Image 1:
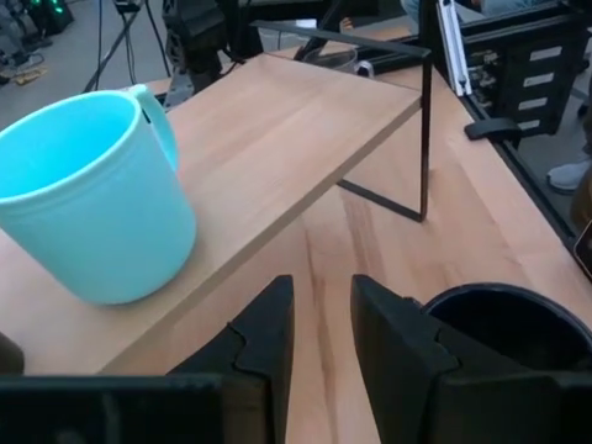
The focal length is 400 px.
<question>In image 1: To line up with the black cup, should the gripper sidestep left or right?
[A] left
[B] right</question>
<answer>B</answer>
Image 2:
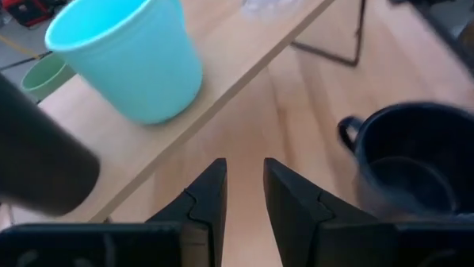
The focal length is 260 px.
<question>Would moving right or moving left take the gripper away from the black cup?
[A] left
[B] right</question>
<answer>A</answer>
